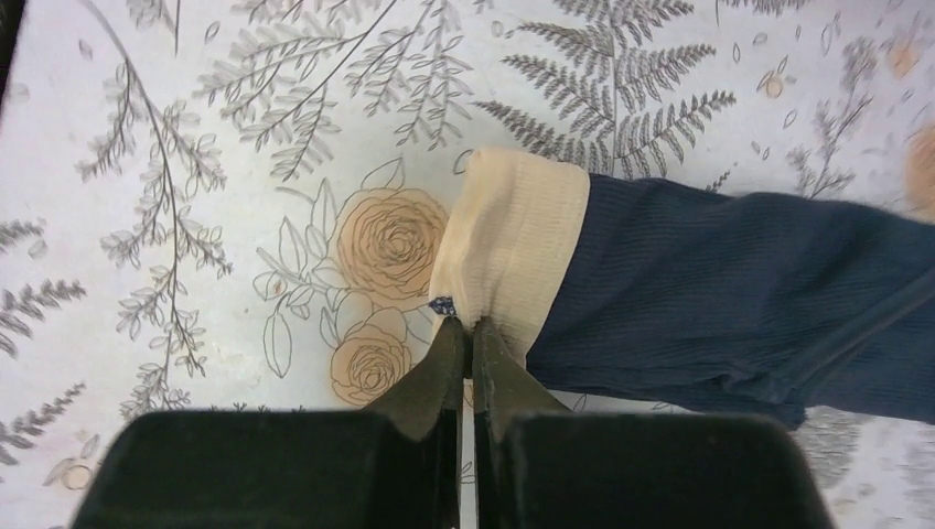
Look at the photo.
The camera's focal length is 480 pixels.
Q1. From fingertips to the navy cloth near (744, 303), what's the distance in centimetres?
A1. 9.7

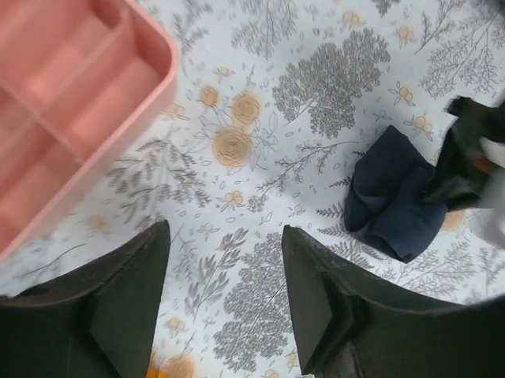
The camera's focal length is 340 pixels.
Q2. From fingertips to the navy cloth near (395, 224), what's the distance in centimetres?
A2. 23.7

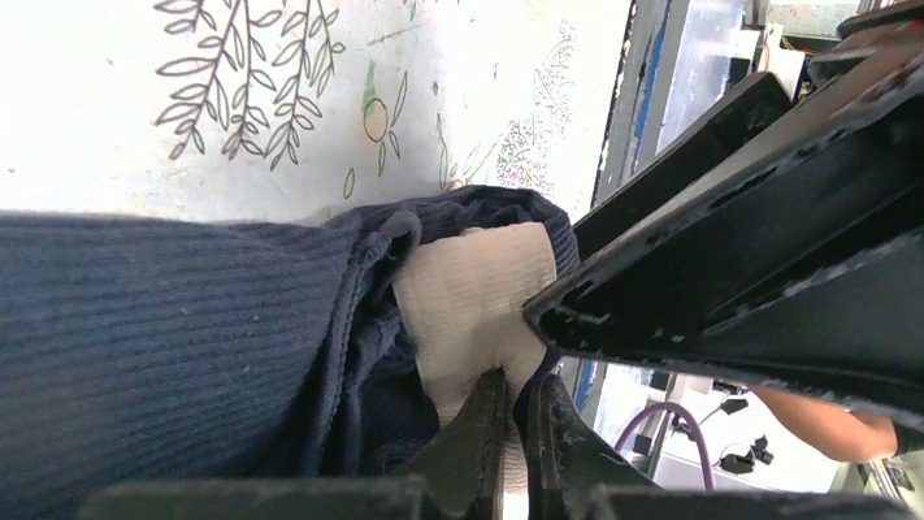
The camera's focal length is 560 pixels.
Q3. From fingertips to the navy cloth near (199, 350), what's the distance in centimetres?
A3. 8.5

